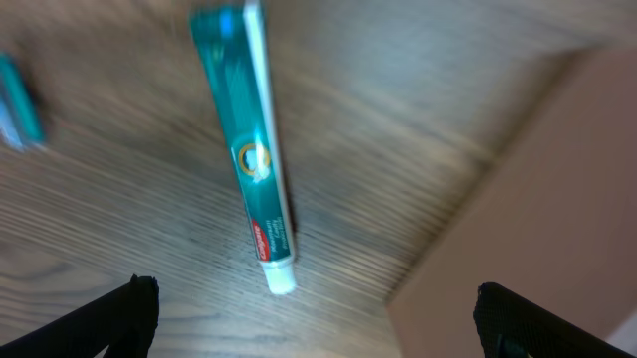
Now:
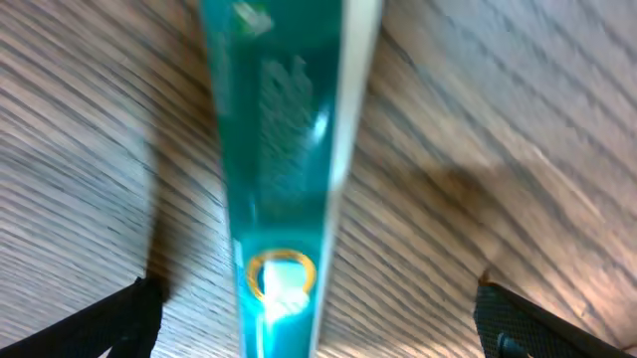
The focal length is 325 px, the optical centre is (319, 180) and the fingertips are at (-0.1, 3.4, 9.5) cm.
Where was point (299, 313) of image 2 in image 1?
[266, 178]
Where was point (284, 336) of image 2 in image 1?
[263, 193]
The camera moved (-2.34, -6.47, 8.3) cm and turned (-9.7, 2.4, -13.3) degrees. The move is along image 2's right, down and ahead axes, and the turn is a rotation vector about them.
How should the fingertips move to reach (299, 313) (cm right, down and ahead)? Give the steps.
In image 1: (266, 178)
Lens distortion: small
Without the rotation = (266, 178) rotated by (9.7, -2.4, 13.3) degrees = (259, 108)
Disparity in y = 108 - 313 = -205 px
Pixels from centre = 108 - 180 = -72 px
Depth = (focal length * move down - pixels from centre * move ahead) / disparity = (325 * (-6.47) - (-72) * 8.3) / (-205) = (-2102.75 - (-597.6)) / (-205) = -1505.15 / (-205) = 7.3 cm
Right of the camera = (x - centre x) * depth / focal length = (299 - 319) * 7.3 / 325 = -0.4 cm
Down from the camera = (y - centre y) * depth / focal length = (313 - 180) * 7.3 / 325 = 3.0 cm
From the fingertips = (right, down, depth) - fingertips = (-0.4, 3.0, 7.3) - (-0.1, 3.4, 9.5) = (-0.3, -0.4, -2.2) cm
Between the fingers? maybe
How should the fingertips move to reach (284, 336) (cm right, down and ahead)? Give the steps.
In image 1: (263, 193)
Lens distortion: small
Without the rotation = (263, 193) rotated by (9.7, -2.4, 13.3) degrees = (253, 123)
Disparity in y = 123 - 336 = -213 px
Pixels from centre = 123 - 180 = -57 px
Depth = (focal length * move down - pixels from centre * move ahead) / disparity = (325 * (-6.47) - (-57) * 8.3) / (-213) = (-2102.75 - (-473.1)) / (-213) = -1629.65 / (-213) = 7.7 cm
Right of the camera = (x - centre x) * depth / focal length = (284 - 319) * 7.7 / 325 = -0.8 cm
Down from the camera = (y - centre y) * depth / focal length = (336 - 180) * 7.7 / 325 = 3.7 cm
From the fingertips = (right, down, depth) - fingertips = (-0.8, 3.7, 7.7) - (-0.1, 3.4, 9.5) = (-0.7, 0.3, -1.8) cm
Between the fingers? yes
